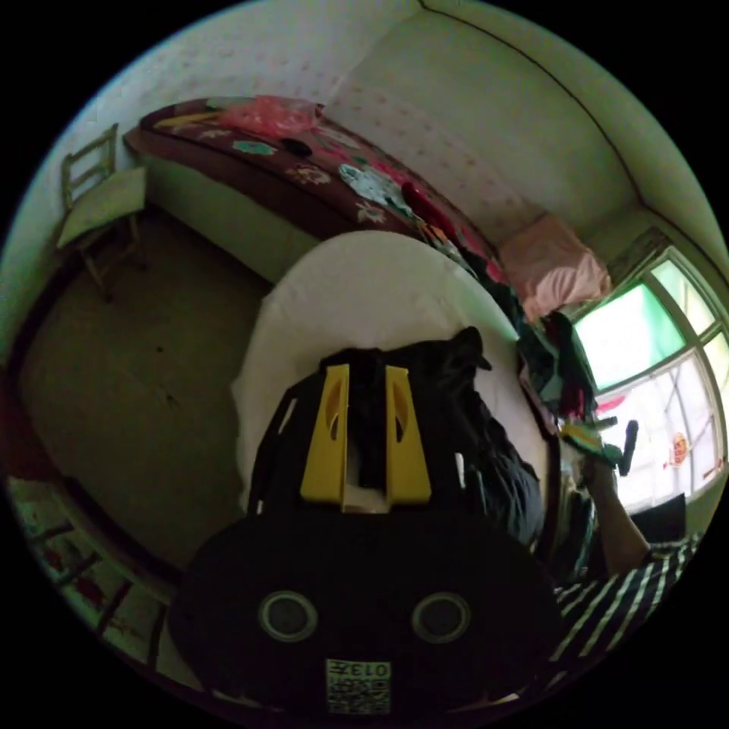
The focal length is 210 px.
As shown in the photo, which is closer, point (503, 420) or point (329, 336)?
point (329, 336)

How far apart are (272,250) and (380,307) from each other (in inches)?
25.65

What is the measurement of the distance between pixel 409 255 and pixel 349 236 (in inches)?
6.84

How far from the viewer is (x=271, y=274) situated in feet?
2.735

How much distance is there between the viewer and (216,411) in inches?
30.28

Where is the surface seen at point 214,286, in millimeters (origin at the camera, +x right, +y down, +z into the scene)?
(-799, -433, 897)

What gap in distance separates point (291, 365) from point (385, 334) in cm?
15.8

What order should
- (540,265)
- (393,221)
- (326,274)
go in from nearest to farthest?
1. (326,274)
2. (393,221)
3. (540,265)

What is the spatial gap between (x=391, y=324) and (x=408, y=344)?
43 mm

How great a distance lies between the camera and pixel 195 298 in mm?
832

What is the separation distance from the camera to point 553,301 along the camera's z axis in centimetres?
132.5

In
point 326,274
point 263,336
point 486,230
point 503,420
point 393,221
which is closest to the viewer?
point 263,336

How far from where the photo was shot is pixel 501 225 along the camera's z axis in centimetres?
177.0

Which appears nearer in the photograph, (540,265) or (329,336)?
(329,336)

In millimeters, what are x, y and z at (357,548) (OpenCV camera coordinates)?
(-3, 45, 42)

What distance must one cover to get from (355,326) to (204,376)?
0.854 meters

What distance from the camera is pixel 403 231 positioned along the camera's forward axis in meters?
0.660

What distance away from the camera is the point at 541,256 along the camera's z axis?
1319 mm

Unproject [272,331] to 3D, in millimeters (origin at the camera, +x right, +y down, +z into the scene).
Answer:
(-113, -45, 235)

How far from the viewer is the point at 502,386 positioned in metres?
0.510

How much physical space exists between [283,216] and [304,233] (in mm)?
99

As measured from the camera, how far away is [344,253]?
0.354m
